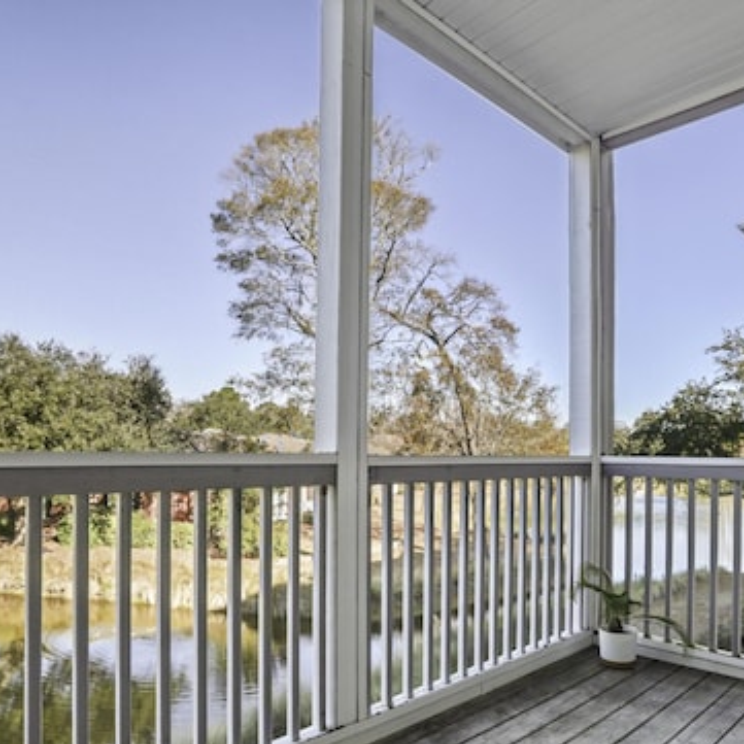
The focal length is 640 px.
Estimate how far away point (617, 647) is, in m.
3.336
